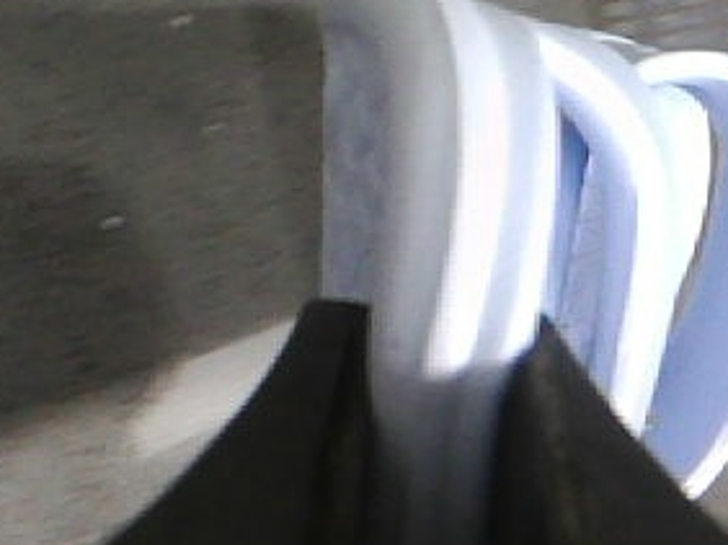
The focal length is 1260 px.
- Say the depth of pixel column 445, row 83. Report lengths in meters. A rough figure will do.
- Looks like 0.10 m.
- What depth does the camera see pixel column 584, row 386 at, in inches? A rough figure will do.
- Roughly 4 in.
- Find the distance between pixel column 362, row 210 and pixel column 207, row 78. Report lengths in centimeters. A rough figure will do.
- Just about 26 cm.
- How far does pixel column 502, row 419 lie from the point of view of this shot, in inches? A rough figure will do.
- Its depth is about 4 in.
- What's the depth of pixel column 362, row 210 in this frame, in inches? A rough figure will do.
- Roughly 4 in from the viewpoint.
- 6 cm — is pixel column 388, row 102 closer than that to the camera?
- no
